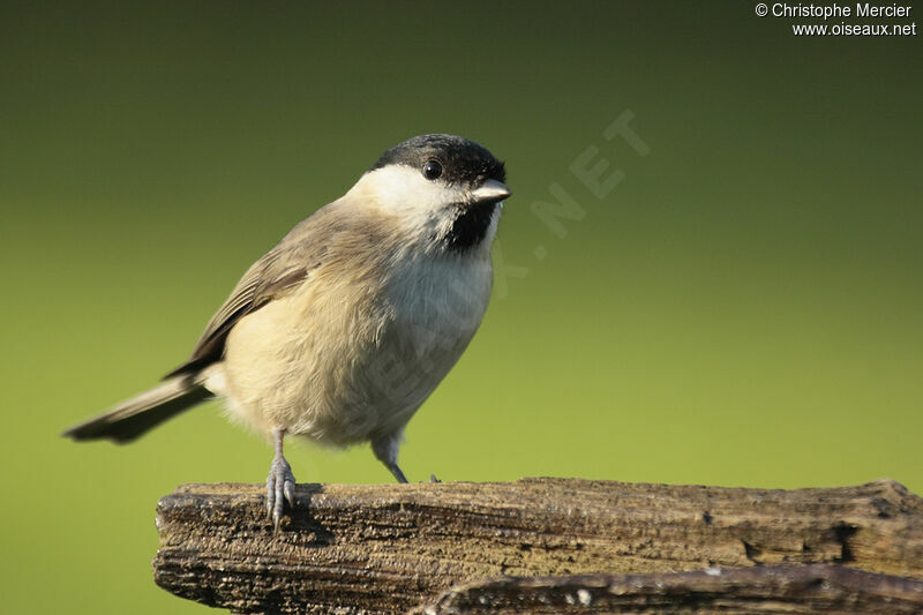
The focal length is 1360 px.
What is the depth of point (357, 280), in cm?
27.5
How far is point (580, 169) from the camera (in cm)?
34.5
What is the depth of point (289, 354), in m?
0.281
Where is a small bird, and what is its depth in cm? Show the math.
Location: (347, 314)
Opposite edges: (119, 442), (503, 175)
Apparent span = sqrt((503 - 119)**2 + (442 - 175)**2) = 468 px
Physical span ~ 9.7 cm
Distance from the camera = focal length * physical span / apparent span = 1360 * 9.7 / 468 = 28.2 cm
